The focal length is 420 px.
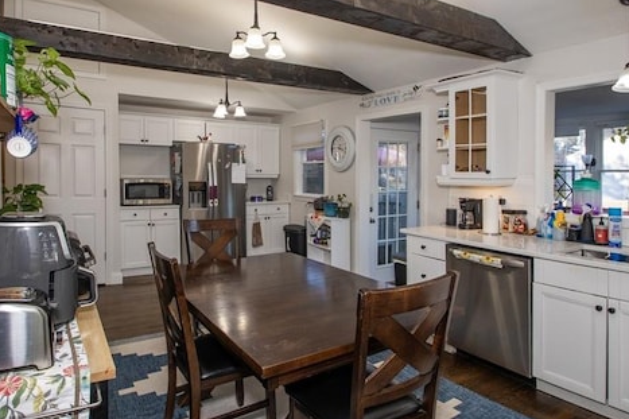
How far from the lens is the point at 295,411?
1.76 meters

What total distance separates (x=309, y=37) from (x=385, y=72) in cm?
89

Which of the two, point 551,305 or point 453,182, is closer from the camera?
point 551,305

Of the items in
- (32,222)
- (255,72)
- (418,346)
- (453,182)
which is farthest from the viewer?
(255,72)

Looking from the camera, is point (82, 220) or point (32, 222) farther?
point (82, 220)

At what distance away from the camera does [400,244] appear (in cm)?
541

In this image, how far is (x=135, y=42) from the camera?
3.77m

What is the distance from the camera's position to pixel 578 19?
286 centimetres

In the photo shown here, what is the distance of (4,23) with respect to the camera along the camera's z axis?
10.9 ft

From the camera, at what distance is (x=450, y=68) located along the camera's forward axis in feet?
12.7

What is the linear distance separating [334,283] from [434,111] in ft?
8.32

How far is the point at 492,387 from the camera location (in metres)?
2.78

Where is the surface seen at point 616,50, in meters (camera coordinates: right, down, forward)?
(1.98, -1.05, 2.90)

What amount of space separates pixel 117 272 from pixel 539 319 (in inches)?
174

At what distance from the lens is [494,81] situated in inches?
128

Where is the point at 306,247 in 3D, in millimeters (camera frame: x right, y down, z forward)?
(-127, 512, 5743)

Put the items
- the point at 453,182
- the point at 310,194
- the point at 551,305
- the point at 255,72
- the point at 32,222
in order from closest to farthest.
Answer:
the point at 32,222, the point at 551,305, the point at 453,182, the point at 255,72, the point at 310,194

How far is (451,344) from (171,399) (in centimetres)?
207

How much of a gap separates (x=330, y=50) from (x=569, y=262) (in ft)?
9.38

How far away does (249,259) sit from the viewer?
2869 mm

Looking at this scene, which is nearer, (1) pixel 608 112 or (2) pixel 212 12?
(2) pixel 212 12

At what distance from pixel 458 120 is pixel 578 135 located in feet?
14.7

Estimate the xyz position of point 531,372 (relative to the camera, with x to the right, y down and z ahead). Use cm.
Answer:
(135, 102, 276)
